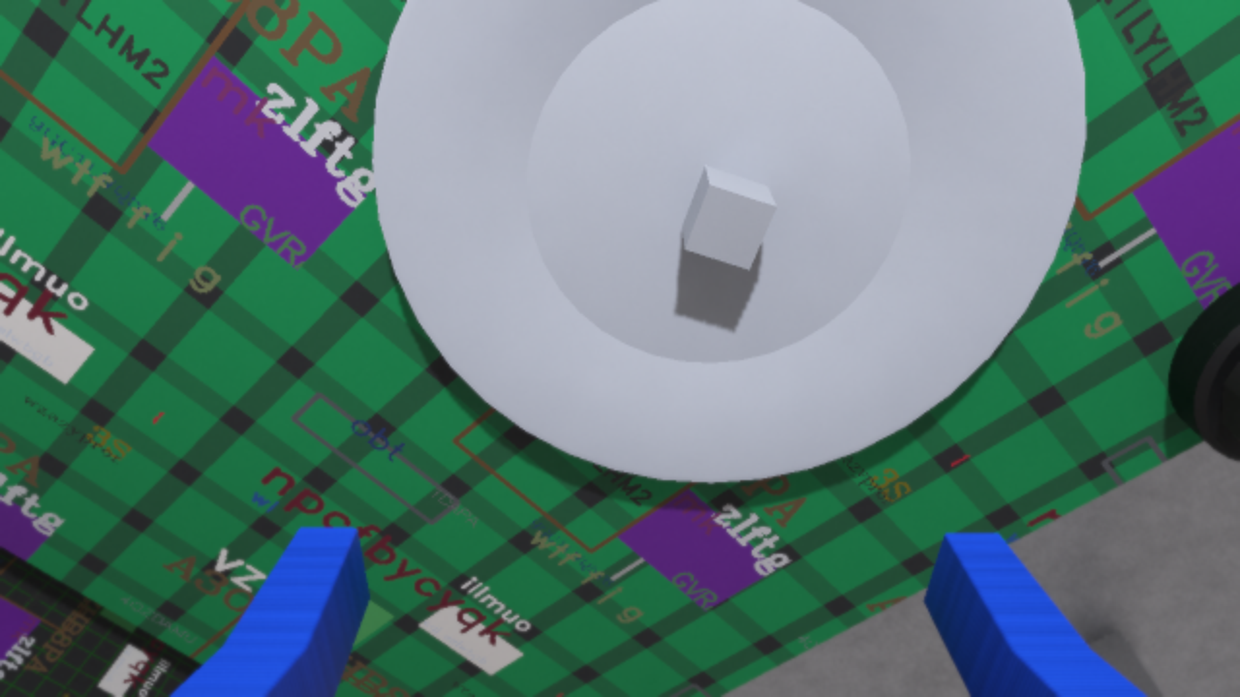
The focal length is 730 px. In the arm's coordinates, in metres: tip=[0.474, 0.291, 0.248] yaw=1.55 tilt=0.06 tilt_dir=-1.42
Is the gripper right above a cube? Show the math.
Cube: pixel (727, 217)
Where the gripper would land: (651, 222)
Gap right in the image ≈ 0.025 m
Gap up in the image ≈ 0.012 m
Image right, in the arm's axes = (cos(yaw), sin(yaw)) = (cos(1.55), sin(1.55)) = (0.021, 1.000)
Image up, in the arm's axes = (-sin(yaw), cos(yaw)) = (-1.000, 0.021)
Move = gap right * image right + gap up * image up = 0.025 * (0.021, 1.000) + 0.012 * (-1.000, 0.021) = (-0.011, 0.025) m
New position = tip + move = (0.474, 0.291) + (-0.011, 0.025) = (0.463, 0.316) m
Distance to move = sqrt((-0.011)^2 + 0.025^2) = 0.027 m
Lined up (within 0.02 m)? 0.027 >= 0.02, so no
